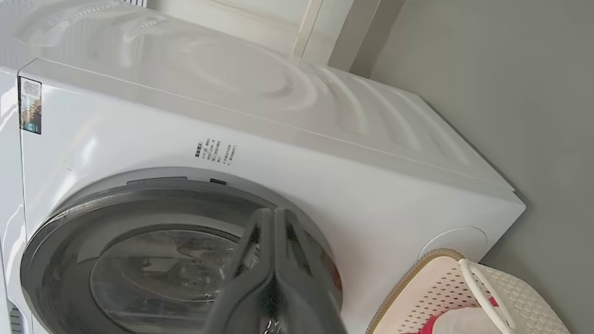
What distance is there between the machine seen at column 307, row 114 and pixel column 122, row 262 in inches? Answer: approximately 13.4 inches
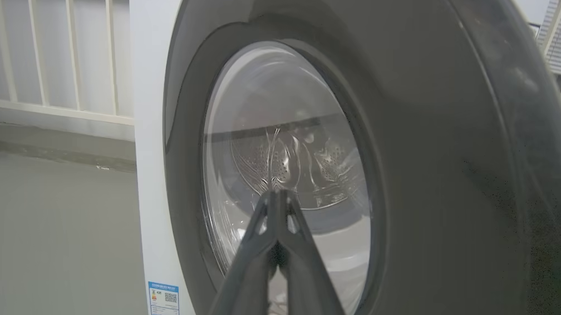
What distance is there between the blue label seen at column 163, row 300 and pixel column 73, row 152 in inches? Answer: approximately 37.2 inches
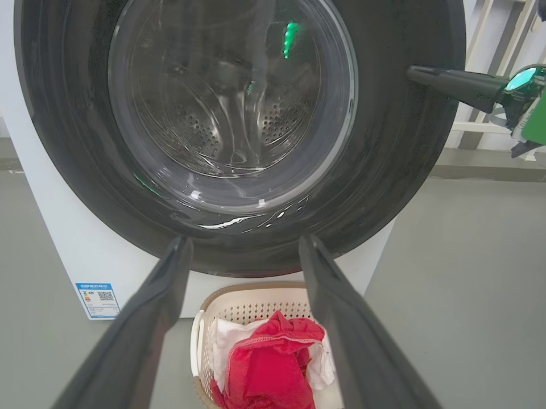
What distance is there between pixel column 83, row 127 and the washing machine door seen at column 69, row 170 in inches? Answer: approximately 2.4 inches
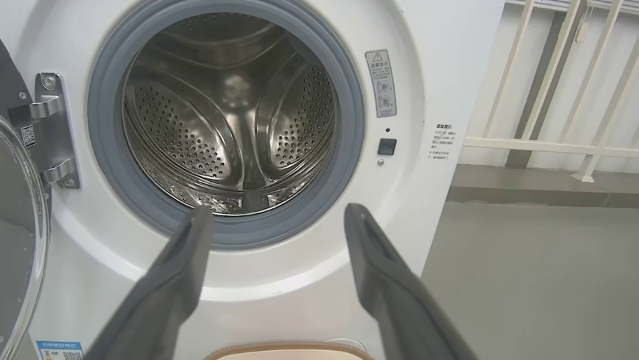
What distance is there between pixel column 299, row 213 and the metal hinge seen at column 53, row 133 in inches? Answer: approximately 12.2 inches
